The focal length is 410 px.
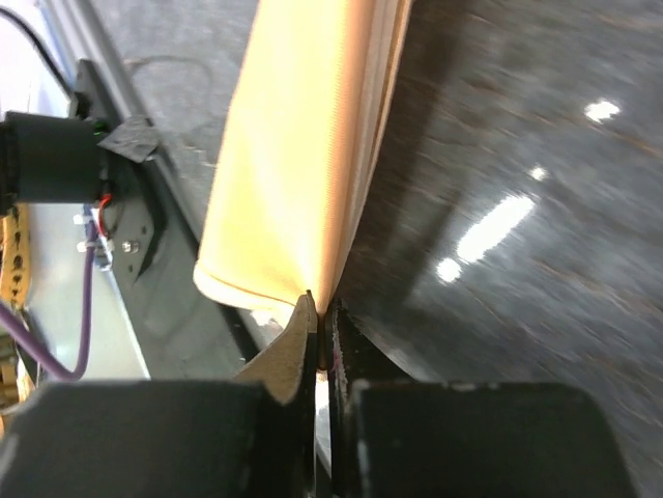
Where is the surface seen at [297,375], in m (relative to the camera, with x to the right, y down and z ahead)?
(-0.006, 0.025, 0.080)

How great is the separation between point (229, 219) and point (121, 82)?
0.205m

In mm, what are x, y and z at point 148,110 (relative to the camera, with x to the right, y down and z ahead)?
(-122, -94, 272)

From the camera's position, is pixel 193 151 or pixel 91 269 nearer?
pixel 193 151

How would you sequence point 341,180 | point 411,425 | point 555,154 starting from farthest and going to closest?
point 341,180
point 555,154
point 411,425

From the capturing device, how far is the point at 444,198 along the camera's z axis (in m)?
0.123

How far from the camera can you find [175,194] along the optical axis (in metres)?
0.258

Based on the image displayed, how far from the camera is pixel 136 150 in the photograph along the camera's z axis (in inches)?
10.91

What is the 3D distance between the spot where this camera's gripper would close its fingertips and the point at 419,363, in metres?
0.039

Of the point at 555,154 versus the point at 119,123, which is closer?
the point at 555,154

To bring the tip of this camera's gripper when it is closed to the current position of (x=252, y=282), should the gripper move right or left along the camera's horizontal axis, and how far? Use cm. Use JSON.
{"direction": "left", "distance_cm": 3.0}

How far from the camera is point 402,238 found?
0.444 ft

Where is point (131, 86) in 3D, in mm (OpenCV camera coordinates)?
(-145, -119, 292)

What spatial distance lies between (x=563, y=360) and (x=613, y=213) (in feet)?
0.127

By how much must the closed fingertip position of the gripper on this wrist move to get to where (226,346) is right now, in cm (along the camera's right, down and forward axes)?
(-5.5, 3.2, 7.3)

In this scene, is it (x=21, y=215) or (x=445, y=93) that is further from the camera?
(x=21, y=215)

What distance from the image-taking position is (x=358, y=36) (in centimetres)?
12.4

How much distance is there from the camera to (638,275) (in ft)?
0.298

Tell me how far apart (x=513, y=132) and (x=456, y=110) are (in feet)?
0.061

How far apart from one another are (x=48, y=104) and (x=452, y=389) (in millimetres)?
568

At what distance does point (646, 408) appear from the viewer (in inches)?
3.61

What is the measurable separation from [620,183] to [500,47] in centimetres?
4.7

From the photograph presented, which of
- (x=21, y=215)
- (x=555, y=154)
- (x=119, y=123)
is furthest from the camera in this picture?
(x=21, y=215)

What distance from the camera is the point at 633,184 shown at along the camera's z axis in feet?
0.296

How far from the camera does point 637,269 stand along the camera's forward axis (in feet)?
0.298

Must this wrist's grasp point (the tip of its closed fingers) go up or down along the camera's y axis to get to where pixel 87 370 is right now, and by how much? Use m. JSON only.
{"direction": "down", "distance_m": 0.108}

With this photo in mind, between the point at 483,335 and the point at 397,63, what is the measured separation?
8.7 centimetres
